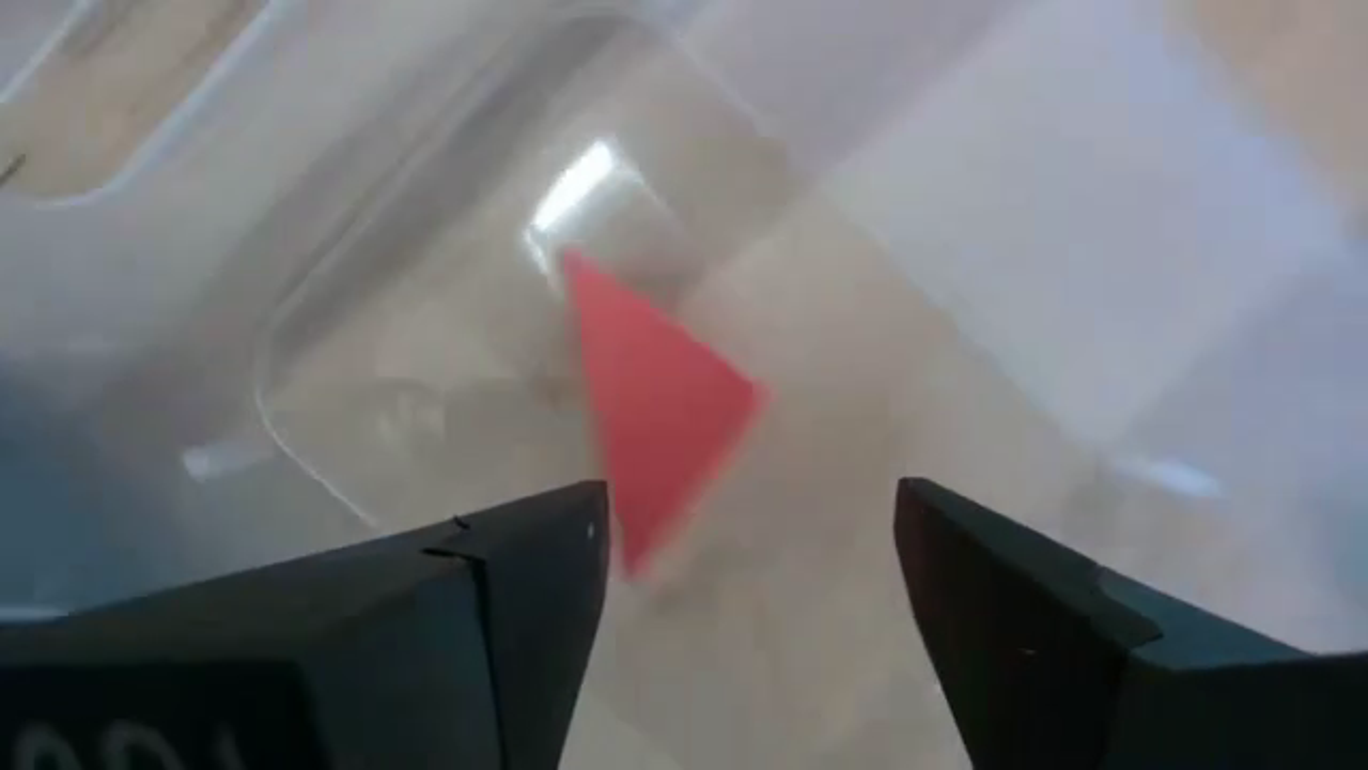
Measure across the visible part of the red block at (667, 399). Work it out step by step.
Physical span ≈ 3.5 cm
Opposite edges: (592, 414), (752, 383)
Apparent span = √((752 − 592)² + (414 − 383)²) = 163 px
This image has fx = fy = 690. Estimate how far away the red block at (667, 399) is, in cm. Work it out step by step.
Distance = focal length × physical span ÷ apparent span = 690 × 3.5 ÷ 163 = 14.8 cm
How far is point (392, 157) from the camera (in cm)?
14.0
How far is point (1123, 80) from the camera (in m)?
0.15
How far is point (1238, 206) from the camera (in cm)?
15.2
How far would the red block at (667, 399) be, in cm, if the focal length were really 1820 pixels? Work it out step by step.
Distance = focal length × physical span ÷ apparent span = 1820 × 3.5 ÷ 163 = 39.1 cm
